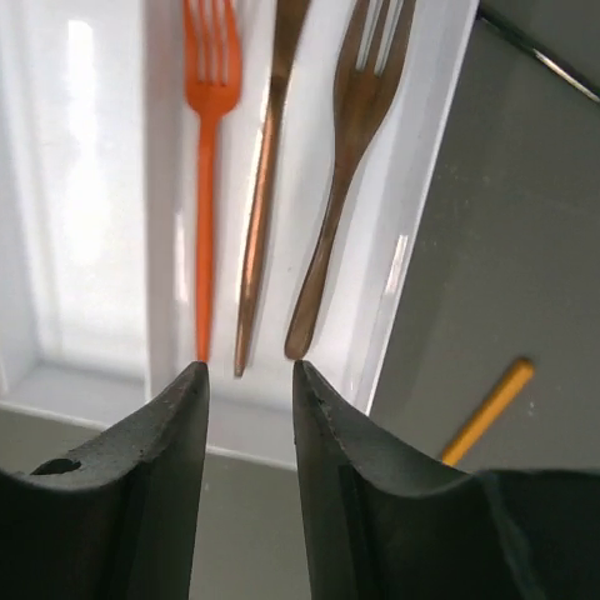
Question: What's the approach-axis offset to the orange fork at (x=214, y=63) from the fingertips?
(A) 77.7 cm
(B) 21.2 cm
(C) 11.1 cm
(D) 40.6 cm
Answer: C

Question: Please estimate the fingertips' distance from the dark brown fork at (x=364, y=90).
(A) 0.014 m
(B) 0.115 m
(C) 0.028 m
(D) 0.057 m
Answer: B

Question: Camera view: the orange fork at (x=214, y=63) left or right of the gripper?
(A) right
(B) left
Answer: B

